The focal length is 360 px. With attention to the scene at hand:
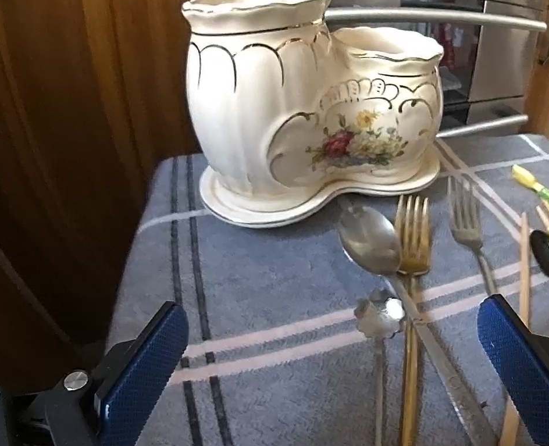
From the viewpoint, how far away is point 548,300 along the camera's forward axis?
0.179 meters

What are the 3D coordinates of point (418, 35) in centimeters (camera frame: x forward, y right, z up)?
(22.1, 10.1, 13.8)

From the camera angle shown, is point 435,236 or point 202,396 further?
point 435,236

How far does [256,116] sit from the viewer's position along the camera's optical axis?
0.593 ft

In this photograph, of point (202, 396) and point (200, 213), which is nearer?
point (202, 396)

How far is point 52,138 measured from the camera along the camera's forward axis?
38.7cm

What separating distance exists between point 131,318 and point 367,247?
0.494 feet

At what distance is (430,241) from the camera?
0.233 metres

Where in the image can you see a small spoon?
(380, 313)

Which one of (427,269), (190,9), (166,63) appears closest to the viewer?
(190,9)

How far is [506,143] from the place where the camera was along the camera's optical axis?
1.052ft

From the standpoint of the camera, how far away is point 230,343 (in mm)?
189

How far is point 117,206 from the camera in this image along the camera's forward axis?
48.3 centimetres

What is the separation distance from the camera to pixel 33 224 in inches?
17.45

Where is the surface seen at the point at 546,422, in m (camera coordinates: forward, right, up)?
(0.055, 0.059, -0.048)

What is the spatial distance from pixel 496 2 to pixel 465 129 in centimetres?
25.5

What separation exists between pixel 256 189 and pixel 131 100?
0.275 m

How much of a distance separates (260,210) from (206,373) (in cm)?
11.1
